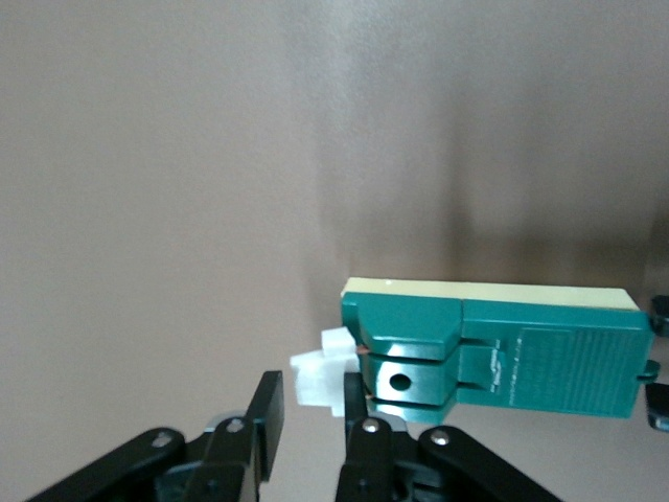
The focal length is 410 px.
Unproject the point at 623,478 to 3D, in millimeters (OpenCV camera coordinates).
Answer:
(140, 110, 196)

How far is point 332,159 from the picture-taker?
178 millimetres

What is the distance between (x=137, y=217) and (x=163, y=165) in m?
0.035

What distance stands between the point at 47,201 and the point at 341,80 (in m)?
0.185

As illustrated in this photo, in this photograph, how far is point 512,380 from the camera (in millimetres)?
157

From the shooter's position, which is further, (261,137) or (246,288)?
(246,288)

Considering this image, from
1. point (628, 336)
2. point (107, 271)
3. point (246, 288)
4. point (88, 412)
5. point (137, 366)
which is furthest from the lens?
point (88, 412)

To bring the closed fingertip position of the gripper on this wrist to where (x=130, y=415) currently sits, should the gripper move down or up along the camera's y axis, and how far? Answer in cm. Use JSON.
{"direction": "down", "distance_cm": 5.3}

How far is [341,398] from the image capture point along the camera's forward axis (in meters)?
0.159

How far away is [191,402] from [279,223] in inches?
5.51

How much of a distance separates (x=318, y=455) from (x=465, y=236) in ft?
0.527

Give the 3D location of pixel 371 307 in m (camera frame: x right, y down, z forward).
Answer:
(0.014, 0.023, 0.167)

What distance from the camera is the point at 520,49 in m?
0.146

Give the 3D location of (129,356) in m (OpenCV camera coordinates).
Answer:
(-0.132, 0.066, 0.256)

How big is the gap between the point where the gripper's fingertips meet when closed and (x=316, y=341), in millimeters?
52

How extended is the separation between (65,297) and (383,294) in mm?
207

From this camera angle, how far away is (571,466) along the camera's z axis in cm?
20.1

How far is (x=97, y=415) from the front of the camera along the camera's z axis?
28.7cm

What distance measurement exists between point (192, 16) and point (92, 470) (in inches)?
6.76

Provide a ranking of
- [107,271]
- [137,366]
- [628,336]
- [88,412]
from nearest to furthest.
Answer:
[628,336] → [107,271] → [137,366] → [88,412]

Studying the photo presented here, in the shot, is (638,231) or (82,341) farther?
(82,341)

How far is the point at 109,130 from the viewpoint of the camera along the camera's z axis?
20.3 cm

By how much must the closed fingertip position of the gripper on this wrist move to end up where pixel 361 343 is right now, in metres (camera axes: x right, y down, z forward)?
(0.021, -0.022, 0.004)

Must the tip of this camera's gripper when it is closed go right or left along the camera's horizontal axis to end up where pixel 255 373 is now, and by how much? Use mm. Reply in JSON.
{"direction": "left", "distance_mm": 36}

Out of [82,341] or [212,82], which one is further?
[82,341]

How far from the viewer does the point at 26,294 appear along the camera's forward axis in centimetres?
26.2

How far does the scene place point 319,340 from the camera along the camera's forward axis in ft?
0.698
